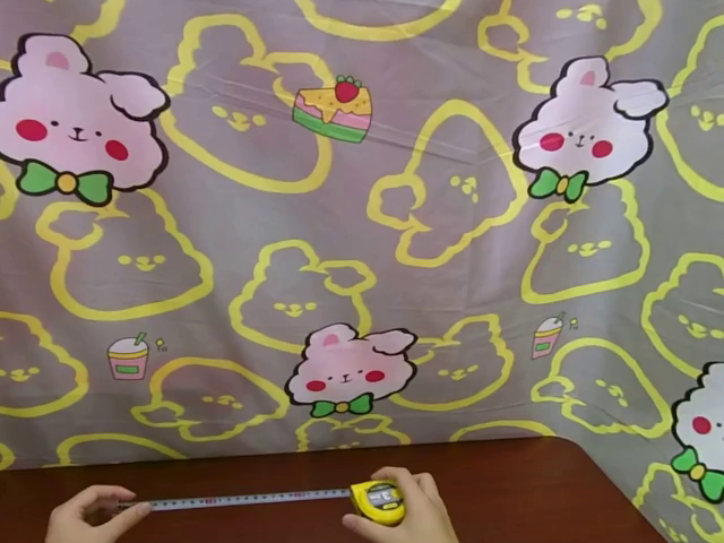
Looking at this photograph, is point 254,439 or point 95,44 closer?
point 95,44

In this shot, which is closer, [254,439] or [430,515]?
[430,515]

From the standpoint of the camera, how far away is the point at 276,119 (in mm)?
609

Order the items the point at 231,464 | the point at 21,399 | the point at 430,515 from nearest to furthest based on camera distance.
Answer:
the point at 430,515 → the point at 21,399 → the point at 231,464

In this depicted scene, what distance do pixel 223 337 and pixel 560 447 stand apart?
24.69 inches

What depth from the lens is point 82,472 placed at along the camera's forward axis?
2.602ft

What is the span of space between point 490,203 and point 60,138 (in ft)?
1.730

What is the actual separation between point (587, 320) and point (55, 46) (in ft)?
2.622

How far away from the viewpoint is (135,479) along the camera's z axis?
2.601 ft

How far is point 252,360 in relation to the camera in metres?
0.739

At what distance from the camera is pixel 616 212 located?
0.787 meters

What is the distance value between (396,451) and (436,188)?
0.490 m

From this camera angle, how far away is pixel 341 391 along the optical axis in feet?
2.613

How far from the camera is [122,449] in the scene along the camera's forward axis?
31.11 inches

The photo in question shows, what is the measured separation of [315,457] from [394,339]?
0.920 feet

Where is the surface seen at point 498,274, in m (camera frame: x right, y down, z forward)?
(0.182, 0.007, 0.744)

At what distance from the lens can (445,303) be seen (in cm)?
74.1

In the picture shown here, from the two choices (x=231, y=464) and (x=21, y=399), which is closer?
(x=21, y=399)

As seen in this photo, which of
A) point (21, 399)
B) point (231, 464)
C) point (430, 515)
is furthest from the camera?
point (231, 464)

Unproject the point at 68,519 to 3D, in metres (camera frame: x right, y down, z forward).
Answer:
(-0.299, 0.280, 0.494)

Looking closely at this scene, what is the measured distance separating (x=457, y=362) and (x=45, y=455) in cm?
66.0

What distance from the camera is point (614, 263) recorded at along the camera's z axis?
81.5 cm

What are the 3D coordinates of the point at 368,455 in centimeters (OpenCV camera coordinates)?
(1.1, 33.8, 86.3)
